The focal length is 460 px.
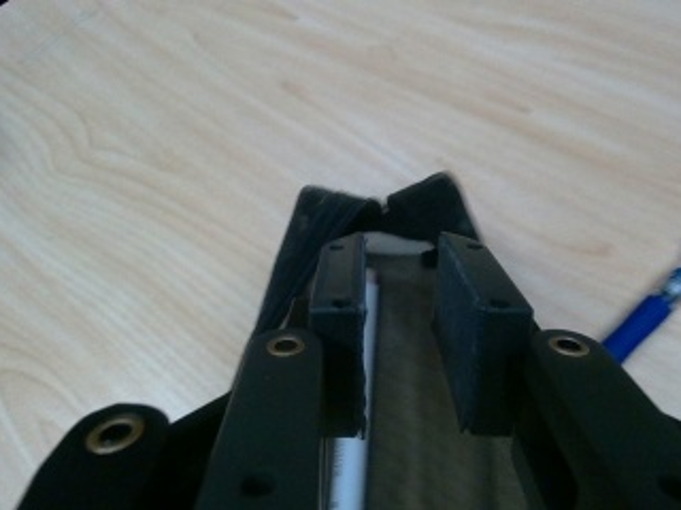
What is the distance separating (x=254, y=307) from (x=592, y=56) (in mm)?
249

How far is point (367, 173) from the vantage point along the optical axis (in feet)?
0.84

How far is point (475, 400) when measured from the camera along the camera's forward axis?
0.08 metres

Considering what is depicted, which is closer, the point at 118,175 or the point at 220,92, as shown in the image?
the point at 118,175

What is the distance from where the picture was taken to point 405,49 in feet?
0.98

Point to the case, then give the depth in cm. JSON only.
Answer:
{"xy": [316, 217], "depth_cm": 17.2}

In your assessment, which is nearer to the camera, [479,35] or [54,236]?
[54,236]

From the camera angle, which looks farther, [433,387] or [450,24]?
[450,24]

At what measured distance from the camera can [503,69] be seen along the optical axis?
0.919 ft

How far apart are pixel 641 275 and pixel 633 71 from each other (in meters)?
0.14

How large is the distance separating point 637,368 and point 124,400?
227 mm

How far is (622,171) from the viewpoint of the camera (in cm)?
23.5

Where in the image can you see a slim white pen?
[369,319]

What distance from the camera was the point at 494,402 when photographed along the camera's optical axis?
0.08m

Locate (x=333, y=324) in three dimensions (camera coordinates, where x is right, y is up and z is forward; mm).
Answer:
(-1, -11, 74)

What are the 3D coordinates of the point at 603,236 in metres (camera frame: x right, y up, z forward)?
(0.128, 0.009, 0.220)

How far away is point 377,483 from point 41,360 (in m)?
0.17

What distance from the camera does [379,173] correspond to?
25.6 centimetres

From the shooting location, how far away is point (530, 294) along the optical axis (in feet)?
0.69
